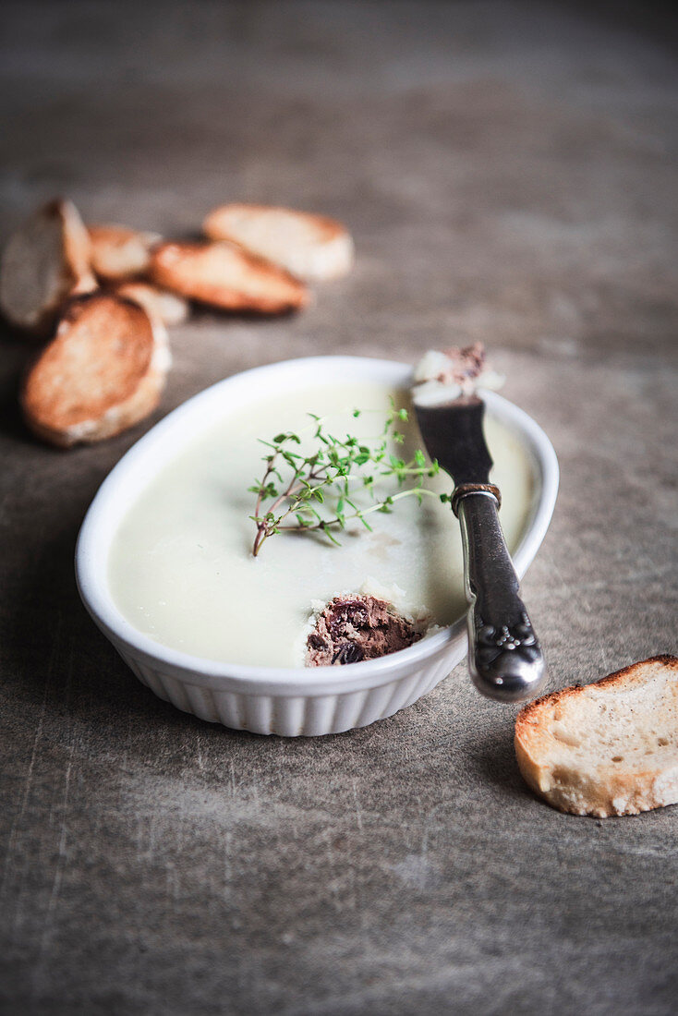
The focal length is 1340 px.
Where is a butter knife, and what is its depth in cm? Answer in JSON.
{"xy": [485, 557], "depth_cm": 40.6}
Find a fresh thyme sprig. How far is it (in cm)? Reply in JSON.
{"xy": [332, 479], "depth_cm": 43.6}
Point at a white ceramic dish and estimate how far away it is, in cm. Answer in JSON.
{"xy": [283, 686], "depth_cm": 38.6}
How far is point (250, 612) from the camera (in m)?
0.412
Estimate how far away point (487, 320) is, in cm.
65.2
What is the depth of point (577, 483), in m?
0.542
